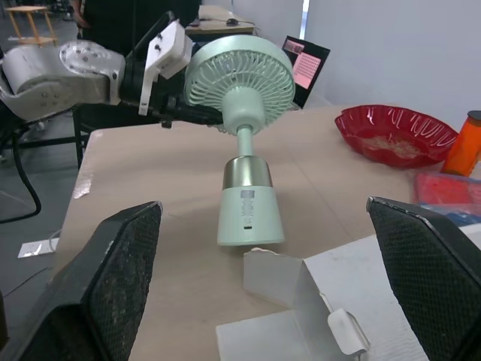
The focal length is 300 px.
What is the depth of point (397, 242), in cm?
8.2
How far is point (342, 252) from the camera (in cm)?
26.9
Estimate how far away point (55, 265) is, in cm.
35.7
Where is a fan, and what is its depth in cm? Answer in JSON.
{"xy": [239, 75], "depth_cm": 34.3}
